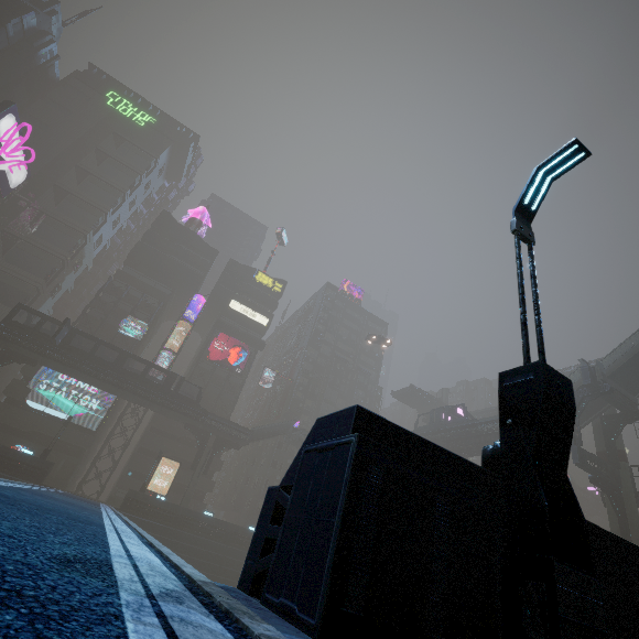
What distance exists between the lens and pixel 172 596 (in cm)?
253

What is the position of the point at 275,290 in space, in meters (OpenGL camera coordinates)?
(-8.61, 5.64, -68.92)

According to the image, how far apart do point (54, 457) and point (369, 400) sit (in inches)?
2007

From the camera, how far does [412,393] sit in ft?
202

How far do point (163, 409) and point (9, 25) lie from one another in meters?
76.5

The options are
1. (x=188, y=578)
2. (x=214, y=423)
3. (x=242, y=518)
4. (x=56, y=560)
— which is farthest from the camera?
(x=242, y=518)

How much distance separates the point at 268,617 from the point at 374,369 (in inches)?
2864

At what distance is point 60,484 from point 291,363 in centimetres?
3930

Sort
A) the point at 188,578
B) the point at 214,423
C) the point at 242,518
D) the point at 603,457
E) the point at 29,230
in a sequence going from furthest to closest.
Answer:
1. the point at 29,230
2. the point at 242,518
3. the point at 214,423
4. the point at 603,457
5. the point at 188,578

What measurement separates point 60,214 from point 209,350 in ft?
113

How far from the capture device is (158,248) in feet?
200

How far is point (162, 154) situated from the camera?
74529 millimetres

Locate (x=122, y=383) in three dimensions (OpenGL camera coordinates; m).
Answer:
(-22.80, -7.49, -40.17)

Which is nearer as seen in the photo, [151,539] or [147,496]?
[151,539]

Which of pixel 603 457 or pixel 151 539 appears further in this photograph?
pixel 603 457

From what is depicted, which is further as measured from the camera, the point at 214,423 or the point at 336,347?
the point at 336,347

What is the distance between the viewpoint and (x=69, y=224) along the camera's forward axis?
58.7m

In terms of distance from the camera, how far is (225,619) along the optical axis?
2481mm

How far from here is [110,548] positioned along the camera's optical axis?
13.2ft

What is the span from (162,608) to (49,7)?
111 meters

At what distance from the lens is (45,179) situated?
5969 centimetres

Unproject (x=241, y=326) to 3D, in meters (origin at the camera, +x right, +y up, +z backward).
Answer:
(-14.16, -1.35, -63.59)

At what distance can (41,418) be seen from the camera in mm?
42975
